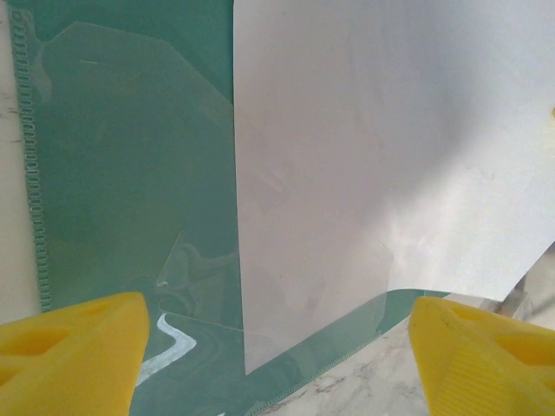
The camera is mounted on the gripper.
For this image, determine the depth of the folder at 131,173. In inches, please. A rough figure will do.
Answer: 4
Estimate the camera's range to the surface at 213,207. In inches, please. A rough figure will do.
Answer: 5
Now find how far the folder at 131,173 is from the surface at 243,94. In inches, please. A rough figure will do.
Answer: 2
The surface at 70,131 is how far from the camera? In inches, please. A rough figure will do.
Answer: 4
From the camera's viewpoint, is the surface at 243,94 closer in than the surface at 133,211?
Answer: No.
Now find how far the surface at 277,41 is from the surface at 133,211. In inches, please. A rough figure will do.
Answer: 4
From the viewpoint of this shot, is the surface at 303,237 under 14 inches away?
Answer: Yes.
How much further from the lens than the surface at 164,180 is the surface at 277,41? In inches, please. A rough figure will do.
Answer: 1
